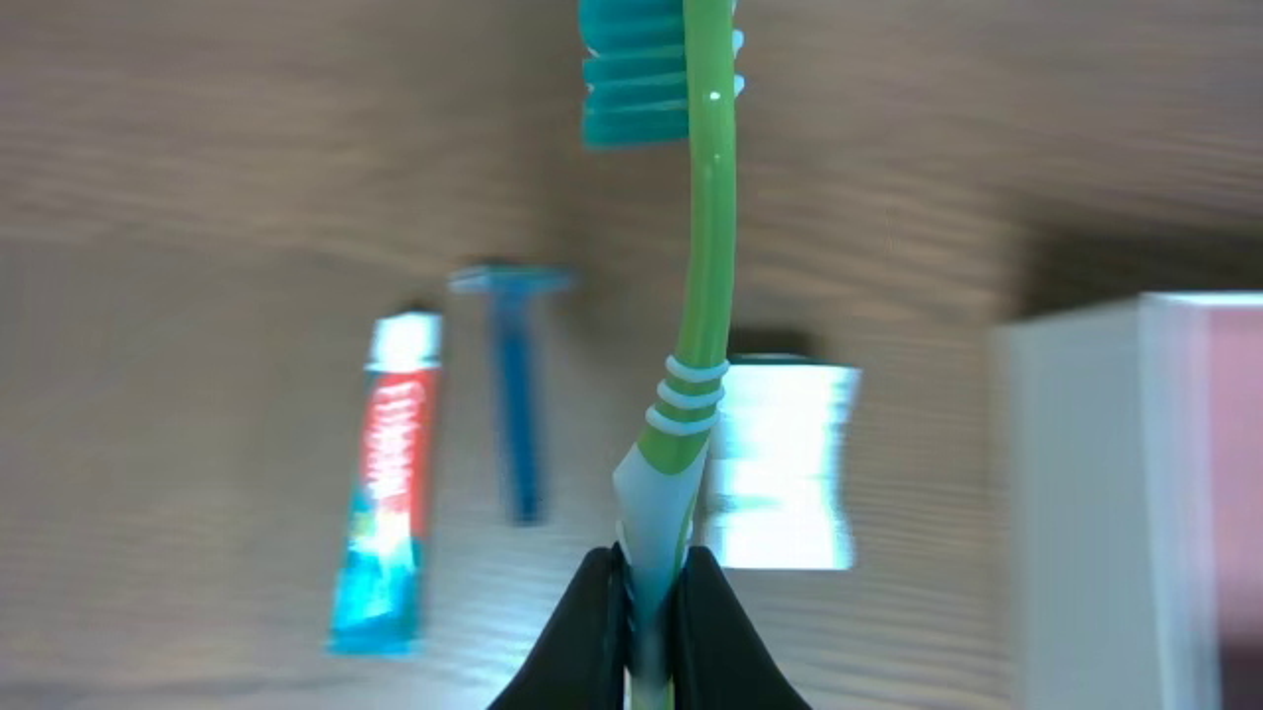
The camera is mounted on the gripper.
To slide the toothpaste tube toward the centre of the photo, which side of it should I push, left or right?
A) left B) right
A

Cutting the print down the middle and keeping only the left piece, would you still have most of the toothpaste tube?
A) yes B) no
A

